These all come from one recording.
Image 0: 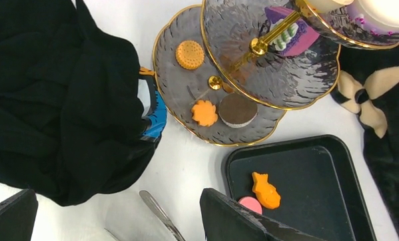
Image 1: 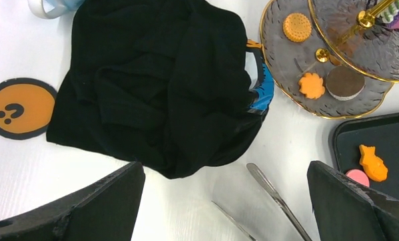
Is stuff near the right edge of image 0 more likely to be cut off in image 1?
Yes
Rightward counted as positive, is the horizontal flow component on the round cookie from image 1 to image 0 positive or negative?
Negative
